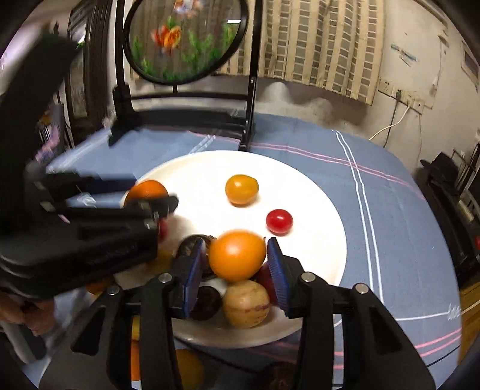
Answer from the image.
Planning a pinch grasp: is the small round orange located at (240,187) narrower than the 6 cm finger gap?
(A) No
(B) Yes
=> (B)
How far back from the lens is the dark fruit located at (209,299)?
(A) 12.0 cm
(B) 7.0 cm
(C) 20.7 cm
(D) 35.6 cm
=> (A)
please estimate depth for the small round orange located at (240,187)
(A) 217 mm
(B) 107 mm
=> (A)
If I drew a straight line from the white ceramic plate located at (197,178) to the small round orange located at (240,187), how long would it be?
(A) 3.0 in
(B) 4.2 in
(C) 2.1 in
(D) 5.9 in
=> (A)
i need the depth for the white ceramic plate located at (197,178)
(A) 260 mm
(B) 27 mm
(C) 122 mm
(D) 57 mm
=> (A)
